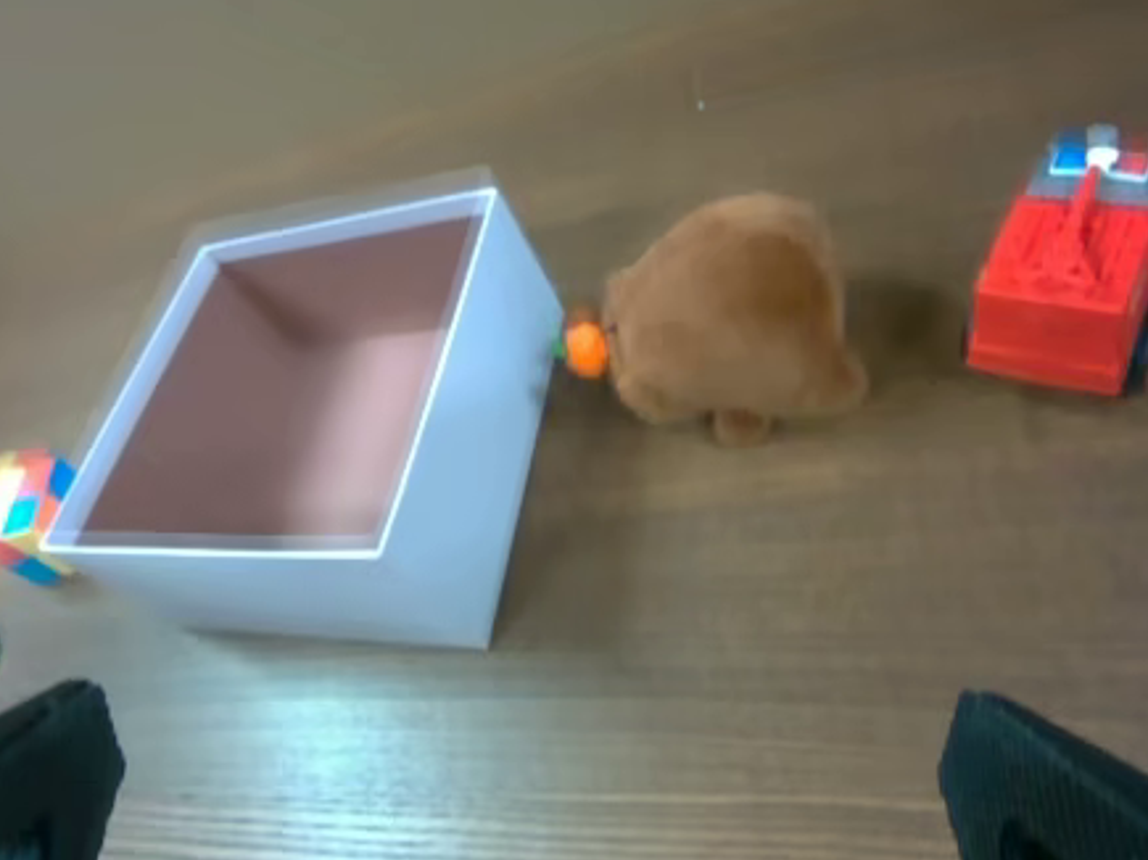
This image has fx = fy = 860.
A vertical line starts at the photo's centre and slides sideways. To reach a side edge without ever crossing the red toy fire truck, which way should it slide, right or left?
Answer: Left.
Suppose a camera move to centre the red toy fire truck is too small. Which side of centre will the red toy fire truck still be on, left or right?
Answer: Right.
